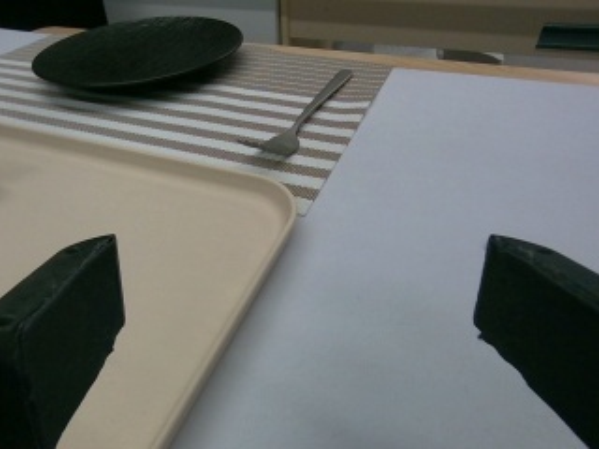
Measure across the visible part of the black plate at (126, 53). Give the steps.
Actual size ≈ 20.2 cm
Opposite edges: (32, 68), (242, 37)
Size in the image = √((242 - 32)² + (68 - 37)²) = 212 px
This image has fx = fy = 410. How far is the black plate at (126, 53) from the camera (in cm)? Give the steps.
Depth = focal length × actual size / size in the image = 410 × 20.2 / 212 = 39.1 cm
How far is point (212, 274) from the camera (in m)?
0.19
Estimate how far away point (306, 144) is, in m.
0.28
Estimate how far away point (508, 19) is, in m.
1.17
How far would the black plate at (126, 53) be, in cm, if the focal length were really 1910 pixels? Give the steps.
Depth = focal length × actual size / size in the image = 1910 × 20.2 / 212 = 182.0 cm
